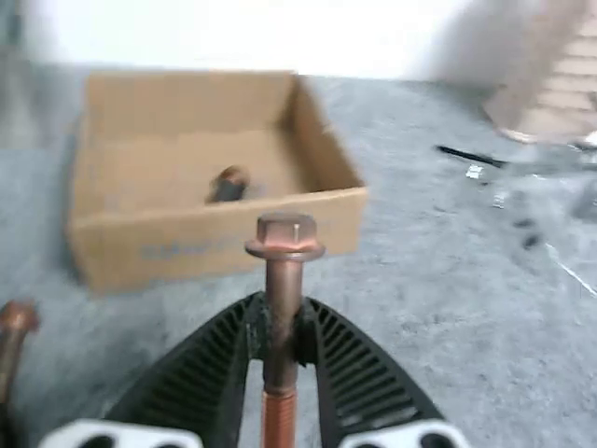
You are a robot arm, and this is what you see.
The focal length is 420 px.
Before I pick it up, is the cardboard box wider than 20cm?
No.
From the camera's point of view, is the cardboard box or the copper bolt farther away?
The cardboard box.
